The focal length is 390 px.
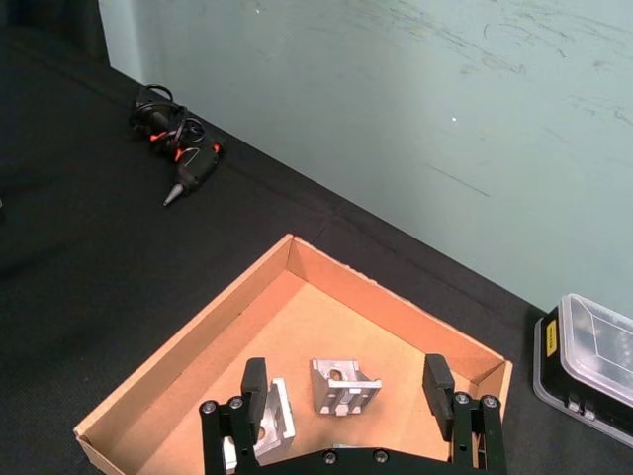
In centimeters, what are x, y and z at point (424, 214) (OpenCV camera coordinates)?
(20.2, -4.4, 72.1)

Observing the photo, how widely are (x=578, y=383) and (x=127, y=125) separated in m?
0.518

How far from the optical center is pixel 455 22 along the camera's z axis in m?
0.544

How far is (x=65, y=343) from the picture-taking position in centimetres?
26.1

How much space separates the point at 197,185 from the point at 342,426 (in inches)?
10.56

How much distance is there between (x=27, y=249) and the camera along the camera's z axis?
1.005 feet

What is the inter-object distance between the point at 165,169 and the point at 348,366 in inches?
11.15

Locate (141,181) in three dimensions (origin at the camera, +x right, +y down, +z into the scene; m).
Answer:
(-0.178, -0.058, 0.397)

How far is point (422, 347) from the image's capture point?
32.0 cm

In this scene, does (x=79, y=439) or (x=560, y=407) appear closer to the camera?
(x=79, y=439)

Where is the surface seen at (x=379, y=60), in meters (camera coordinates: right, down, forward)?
(0.103, -0.288, 0.628)

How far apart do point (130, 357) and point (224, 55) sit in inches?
27.61

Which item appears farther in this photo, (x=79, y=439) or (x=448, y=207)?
(x=448, y=207)

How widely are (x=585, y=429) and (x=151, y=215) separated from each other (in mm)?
413

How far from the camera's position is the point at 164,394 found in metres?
0.250

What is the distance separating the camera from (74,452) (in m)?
0.218

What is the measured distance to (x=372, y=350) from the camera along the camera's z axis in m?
0.312

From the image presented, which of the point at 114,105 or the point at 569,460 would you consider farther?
the point at 114,105

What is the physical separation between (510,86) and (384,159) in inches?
9.25

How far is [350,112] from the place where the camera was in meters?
0.701

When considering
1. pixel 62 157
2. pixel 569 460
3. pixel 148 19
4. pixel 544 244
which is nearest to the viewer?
pixel 569 460

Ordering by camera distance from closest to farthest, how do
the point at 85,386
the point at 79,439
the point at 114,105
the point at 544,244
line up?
the point at 79,439
the point at 85,386
the point at 114,105
the point at 544,244

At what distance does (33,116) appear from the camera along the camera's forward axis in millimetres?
434
